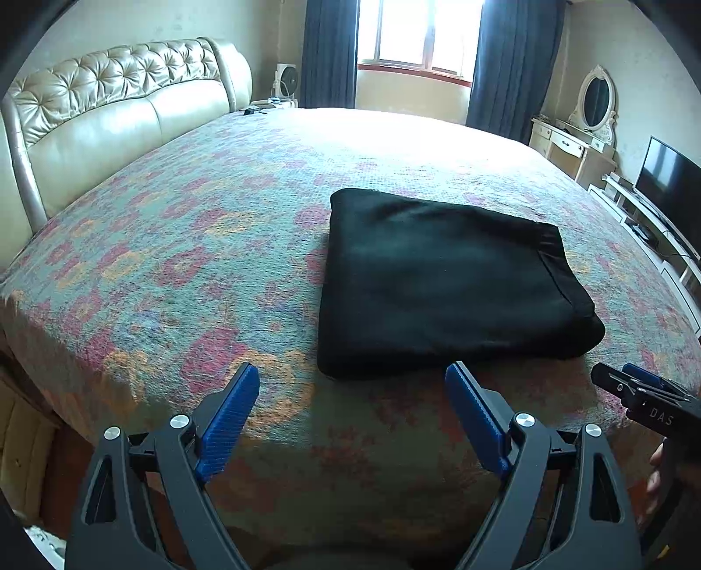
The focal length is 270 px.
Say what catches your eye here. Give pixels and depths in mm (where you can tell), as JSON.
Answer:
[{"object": "beige tufted headboard", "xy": [114, 105]}, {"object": "bed", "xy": [184, 245], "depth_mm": 333}, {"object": "curtained window", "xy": [420, 34]}, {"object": "TV", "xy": [670, 179]}, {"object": "oval mirror", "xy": [596, 101]}]

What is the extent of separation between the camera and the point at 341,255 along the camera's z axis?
260 millimetres

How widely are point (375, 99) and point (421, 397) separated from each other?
10.077 ft

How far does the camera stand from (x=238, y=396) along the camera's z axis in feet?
0.307

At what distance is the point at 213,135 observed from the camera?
2.765 ft

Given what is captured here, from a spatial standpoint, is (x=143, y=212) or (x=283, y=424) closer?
(x=283, y=424)

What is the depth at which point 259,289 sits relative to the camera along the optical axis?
0.286m

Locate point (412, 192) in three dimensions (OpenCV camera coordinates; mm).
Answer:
(113, -185, 469)

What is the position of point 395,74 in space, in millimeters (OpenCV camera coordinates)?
(464, -2310, 2156)

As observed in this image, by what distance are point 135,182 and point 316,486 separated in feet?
2.689

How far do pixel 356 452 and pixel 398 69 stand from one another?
3.188 m

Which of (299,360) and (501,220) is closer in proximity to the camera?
(299,360)

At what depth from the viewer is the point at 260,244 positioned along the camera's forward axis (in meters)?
0.340

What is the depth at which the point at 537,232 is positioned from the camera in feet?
1.009

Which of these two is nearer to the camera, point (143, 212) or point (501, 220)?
point (501, 220)

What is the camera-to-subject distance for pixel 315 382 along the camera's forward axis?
8.55 inches

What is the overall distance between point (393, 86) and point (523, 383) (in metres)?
3.069

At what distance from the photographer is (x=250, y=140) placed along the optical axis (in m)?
0.740
